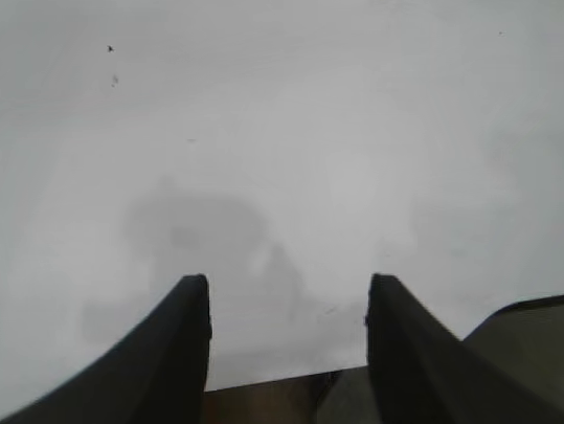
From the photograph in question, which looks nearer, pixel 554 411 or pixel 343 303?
pixel 554 411

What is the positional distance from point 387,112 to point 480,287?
0.121m

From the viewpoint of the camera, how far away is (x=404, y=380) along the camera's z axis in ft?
0.313

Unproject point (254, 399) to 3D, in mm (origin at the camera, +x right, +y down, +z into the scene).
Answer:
(-17, 115, 339)

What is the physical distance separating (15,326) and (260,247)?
0.154 meters

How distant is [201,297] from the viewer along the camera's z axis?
110 millimetres

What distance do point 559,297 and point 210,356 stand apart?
0.710ft

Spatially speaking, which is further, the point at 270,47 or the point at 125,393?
the point at 270,47

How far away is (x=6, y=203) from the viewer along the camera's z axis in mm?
333

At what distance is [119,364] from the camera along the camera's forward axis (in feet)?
0.276

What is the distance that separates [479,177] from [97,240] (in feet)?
0.777

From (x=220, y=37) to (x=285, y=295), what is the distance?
164mm

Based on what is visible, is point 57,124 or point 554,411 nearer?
point 554,411

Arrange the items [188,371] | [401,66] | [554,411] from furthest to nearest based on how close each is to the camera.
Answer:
[401,66] → [188,371] → [554,411]

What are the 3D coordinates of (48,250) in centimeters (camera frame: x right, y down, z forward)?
(-14.1, 2.3, 33.3)

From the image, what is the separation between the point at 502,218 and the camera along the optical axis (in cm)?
33.2

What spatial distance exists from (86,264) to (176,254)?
0.054m

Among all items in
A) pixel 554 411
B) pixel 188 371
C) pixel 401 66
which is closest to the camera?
pixel 554 411

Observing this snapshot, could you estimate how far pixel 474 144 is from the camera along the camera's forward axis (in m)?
0.331

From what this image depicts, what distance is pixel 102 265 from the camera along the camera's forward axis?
333 mm

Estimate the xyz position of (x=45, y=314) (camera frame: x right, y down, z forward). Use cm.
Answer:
(-14.2, 6.2, 33.3)

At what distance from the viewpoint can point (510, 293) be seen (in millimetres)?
332

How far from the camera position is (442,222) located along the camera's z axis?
0.332 metres
